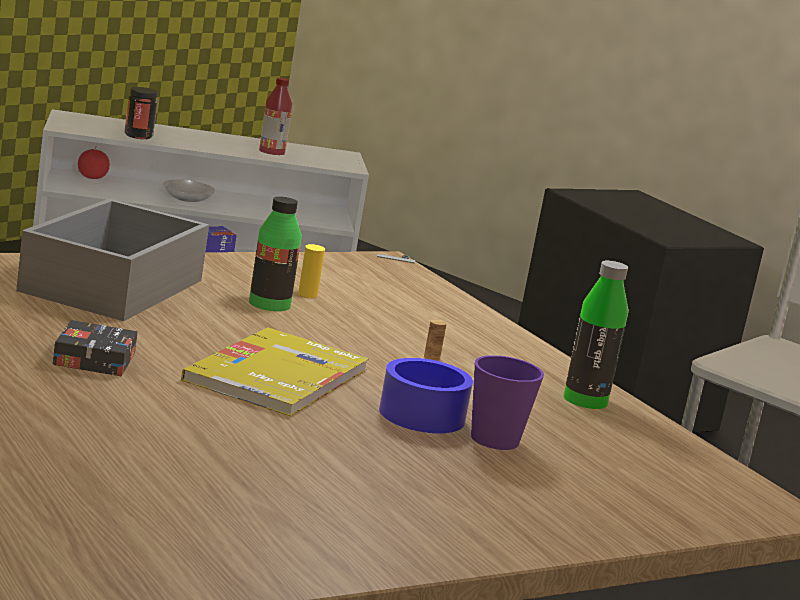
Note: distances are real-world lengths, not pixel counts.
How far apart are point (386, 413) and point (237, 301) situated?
0.363m

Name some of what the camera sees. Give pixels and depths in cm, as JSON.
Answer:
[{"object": "cylinder", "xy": [435, 339], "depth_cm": 190.8}, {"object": "bottle", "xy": [598, 339], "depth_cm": 182.6}]

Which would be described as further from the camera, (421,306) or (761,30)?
(761,30)

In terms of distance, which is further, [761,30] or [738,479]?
[761,30]

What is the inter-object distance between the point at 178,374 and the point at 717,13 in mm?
3546

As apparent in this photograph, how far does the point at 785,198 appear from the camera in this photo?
488.2 centimetres

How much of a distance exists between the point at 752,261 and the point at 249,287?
2665 millimetres

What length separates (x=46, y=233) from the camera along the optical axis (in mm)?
1918

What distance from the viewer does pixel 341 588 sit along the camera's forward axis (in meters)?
1.340

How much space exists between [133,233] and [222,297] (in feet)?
0.505

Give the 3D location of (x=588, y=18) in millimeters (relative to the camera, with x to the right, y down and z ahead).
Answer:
(604, -902, 5212)

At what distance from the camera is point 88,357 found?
1696 mm

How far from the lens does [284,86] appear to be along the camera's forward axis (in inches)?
148.52

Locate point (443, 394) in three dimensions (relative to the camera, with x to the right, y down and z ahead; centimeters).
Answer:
(4.5, 9.8, 168.7)

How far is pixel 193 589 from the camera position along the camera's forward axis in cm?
129.6

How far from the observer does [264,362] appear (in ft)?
5.824

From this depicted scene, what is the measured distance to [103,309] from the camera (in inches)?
73.58

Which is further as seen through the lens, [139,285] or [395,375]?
[139,285]
